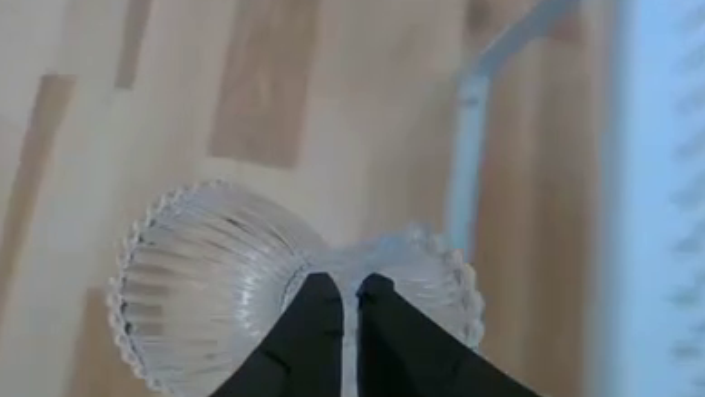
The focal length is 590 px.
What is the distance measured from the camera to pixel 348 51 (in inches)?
12.88

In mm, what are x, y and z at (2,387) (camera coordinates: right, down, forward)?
(-153, 82, 243)

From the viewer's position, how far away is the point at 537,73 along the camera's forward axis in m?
0.359

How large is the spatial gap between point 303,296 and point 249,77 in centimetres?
23.4

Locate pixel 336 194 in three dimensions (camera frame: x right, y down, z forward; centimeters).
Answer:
(-0.9, -0.2, 30.7)

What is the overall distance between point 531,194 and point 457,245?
0.181 feet

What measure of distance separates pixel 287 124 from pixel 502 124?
12.4 cm

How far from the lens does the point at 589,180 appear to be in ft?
1.159

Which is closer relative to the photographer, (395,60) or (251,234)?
(251,234)

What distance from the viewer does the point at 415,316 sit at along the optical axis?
8.6cm

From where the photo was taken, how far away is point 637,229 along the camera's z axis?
187 millimetres

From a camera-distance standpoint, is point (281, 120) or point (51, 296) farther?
point (281, 120)

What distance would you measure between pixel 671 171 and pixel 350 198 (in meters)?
0.152

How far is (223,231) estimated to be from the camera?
0.186 metres

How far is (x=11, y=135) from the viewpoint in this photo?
26.6 cm

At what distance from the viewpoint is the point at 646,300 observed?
0.598 feet

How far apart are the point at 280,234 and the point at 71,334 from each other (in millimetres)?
129

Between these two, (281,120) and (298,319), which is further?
(281,120)

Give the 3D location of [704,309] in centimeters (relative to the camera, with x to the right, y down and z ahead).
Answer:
(10.4, 3.3, 18.8)

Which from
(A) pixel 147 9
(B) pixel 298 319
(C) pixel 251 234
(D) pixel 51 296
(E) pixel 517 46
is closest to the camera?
(B) pixel 298 319

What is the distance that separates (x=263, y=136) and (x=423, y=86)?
9.6 centimetres

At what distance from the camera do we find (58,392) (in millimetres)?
249

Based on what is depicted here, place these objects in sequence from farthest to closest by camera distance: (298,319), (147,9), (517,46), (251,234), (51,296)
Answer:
(517,46), (147,9), (51,296), (251,234), (298,319)
